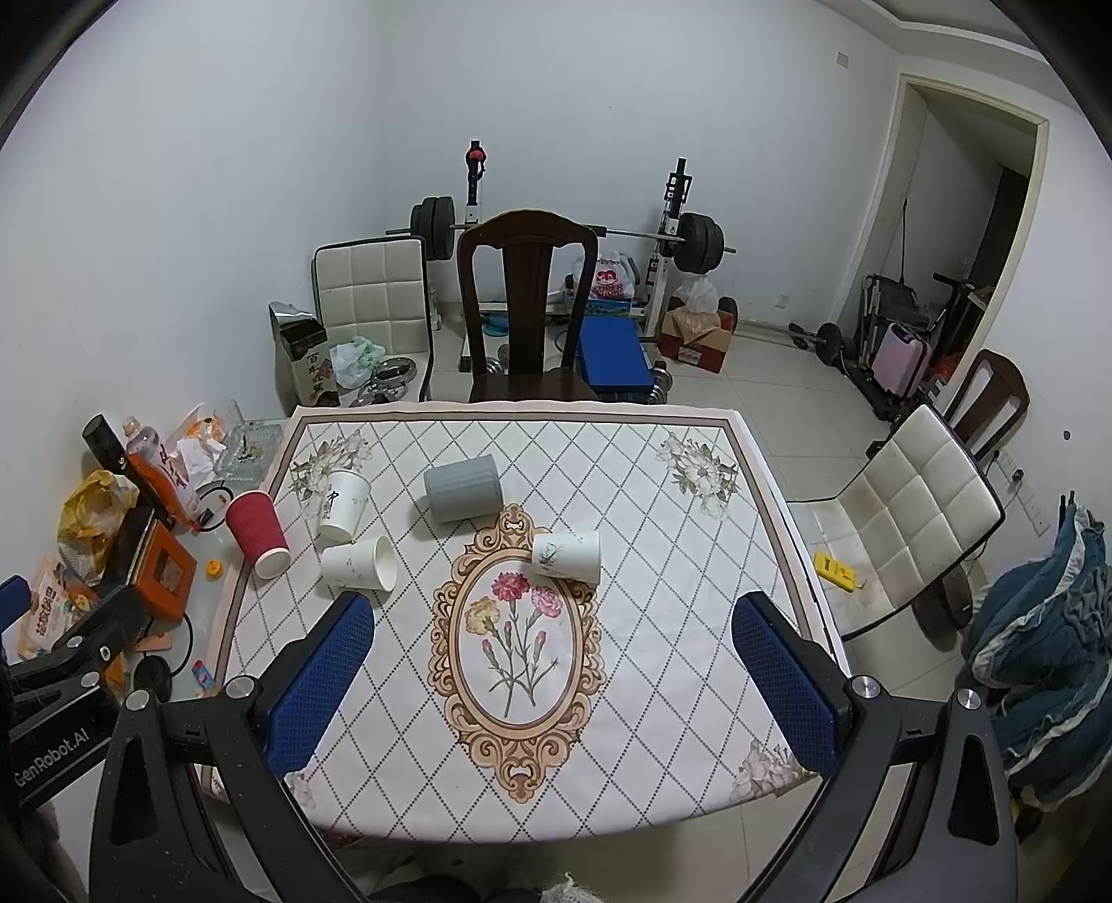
If you stretched a string from the grey cup at (461, 490) straight to the white cup at (368, 562), how long would it be? Answer in mm. Just the number.
=> 157
From this vantage point, how far off is the grey cup at (461, 490)? Answer in mm. Just the number.
=> 564
Give your best guess for how wide the grey cup at (461, 490) is. Answer in mm. Just the number.
=> 99
